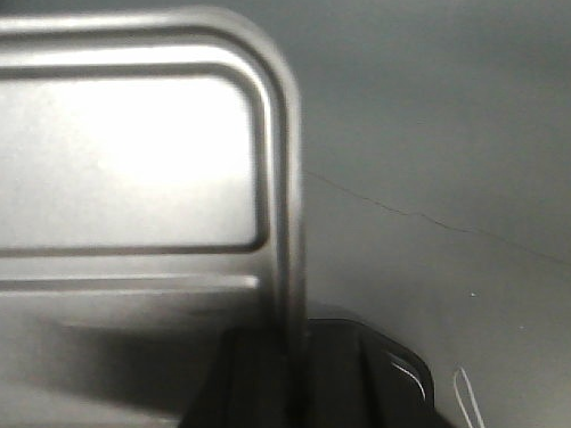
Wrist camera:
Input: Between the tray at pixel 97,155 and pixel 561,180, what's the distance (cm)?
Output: It comes to 96.7 cm.
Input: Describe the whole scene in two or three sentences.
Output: A silvery metallic object with a rounded corner and raised edges fills the left side, with a bright glare on its panel. Behind it is a plain grey surface with a thin, crack-like line running across it. A dark, blurry shape with a rounded outline sits at the bottom, near a thin, pale loop.
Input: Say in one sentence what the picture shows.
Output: The picture shows a close view of a shiny, silvery object with a rounded corner against a grey surface, with a dark shape at the bottom.
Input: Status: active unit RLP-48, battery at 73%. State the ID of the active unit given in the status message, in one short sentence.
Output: The active unit is RLP-48.
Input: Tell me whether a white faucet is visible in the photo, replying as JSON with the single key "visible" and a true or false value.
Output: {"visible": false}
